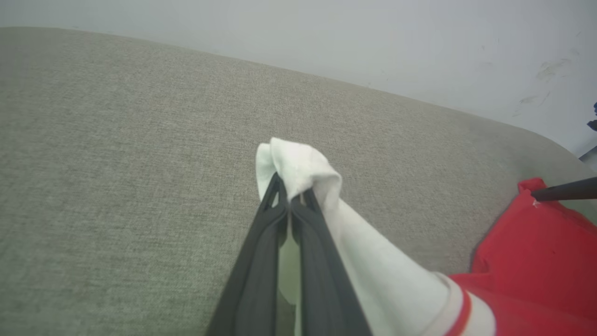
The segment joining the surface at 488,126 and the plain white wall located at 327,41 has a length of 0.341 m.
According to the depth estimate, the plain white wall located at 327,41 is 0.480 m from the camera.
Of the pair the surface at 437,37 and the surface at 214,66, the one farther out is the surface at 437,37.
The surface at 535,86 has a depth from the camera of 0.584 m.
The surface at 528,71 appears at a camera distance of 0.553 m.
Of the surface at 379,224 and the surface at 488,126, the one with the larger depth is the surface at 488,126.
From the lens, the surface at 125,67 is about 0.238 m away.
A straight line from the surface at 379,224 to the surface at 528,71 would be 0.713 m long.
